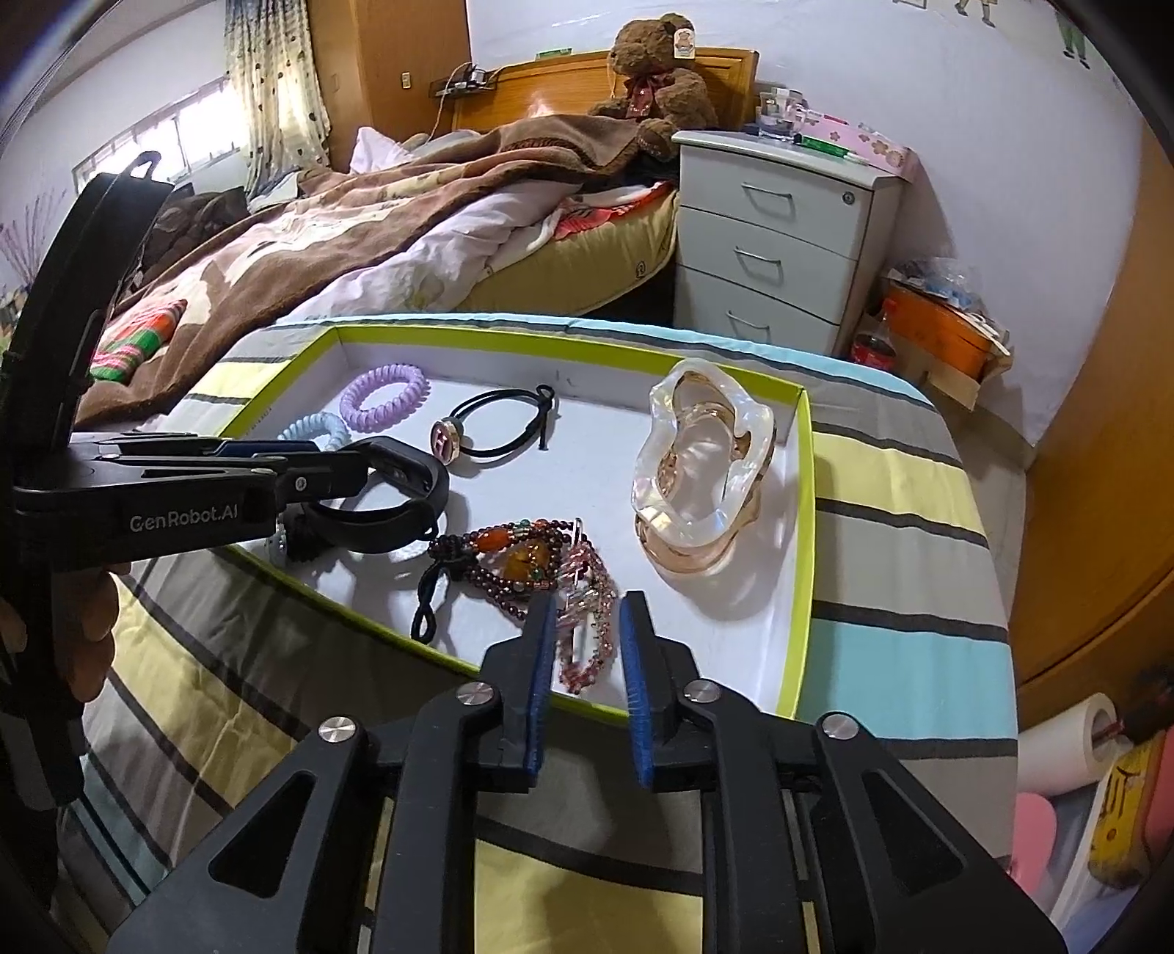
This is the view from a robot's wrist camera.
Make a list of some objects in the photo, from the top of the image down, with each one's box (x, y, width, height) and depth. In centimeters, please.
- brown blanket: [76, 115, 562, 313]; 55.5 cm
- gray drawer cabinet: [674, 131, 230, 223]; 68.5 cm
- orange box: [883, 284, 108, 97]; 71.7 cm
- purple spiral hair tie: [339, 364, 90, 69]; 21.6 cm
- black hair tie: [430, 384, 125, 82]; 19.0 cm
- black fitness wristband: [277, 436, 172, 126]; 16.3 cm
- brown beaded bracelet: [411, 520, 164, 123]; 15.3 cm

